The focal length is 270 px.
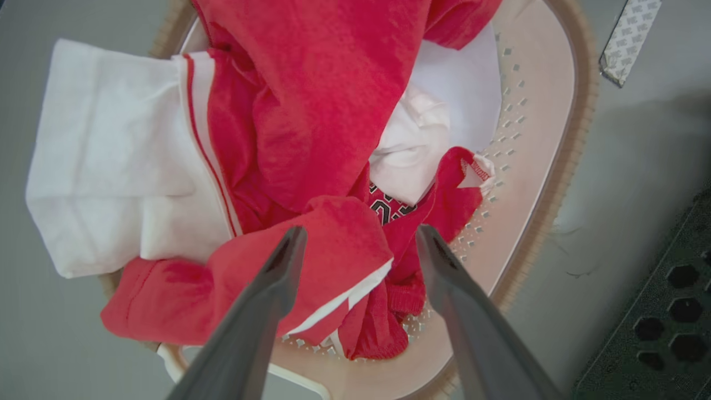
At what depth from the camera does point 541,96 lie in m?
0.180

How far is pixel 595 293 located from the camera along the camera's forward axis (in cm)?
33.0

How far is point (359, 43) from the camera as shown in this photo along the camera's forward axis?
0.559ft

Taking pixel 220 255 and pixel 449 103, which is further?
pixel 449 103

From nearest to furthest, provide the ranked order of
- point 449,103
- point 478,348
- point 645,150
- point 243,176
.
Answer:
point 478,348 < point 243,176 < point 449,103 < point 645,150

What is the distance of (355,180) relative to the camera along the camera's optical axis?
0.640ft

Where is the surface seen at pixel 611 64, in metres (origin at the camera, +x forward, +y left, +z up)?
(0.301, -0.300, 0.174)

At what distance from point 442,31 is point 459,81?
0.042m

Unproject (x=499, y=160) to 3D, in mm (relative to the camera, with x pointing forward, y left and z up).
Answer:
(210, -113, 40)

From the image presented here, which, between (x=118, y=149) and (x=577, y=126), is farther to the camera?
(x=577, y=126)

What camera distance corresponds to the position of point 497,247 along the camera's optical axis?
18.0cm

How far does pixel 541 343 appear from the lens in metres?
0.332

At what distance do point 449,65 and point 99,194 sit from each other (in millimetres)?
249

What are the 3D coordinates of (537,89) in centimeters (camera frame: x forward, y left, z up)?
(18.3, -12.6, 8.5)

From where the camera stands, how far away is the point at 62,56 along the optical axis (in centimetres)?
11.0

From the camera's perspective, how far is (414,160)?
0.224 m

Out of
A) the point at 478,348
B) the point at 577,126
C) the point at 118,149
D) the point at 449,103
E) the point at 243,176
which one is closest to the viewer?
the point at 478,348

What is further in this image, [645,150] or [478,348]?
[645,150]

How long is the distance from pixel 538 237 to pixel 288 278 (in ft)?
0.490

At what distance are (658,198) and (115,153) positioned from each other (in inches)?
20.98

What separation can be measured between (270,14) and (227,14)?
0.021 meters

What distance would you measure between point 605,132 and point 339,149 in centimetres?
33.7

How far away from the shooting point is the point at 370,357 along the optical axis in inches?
8.09
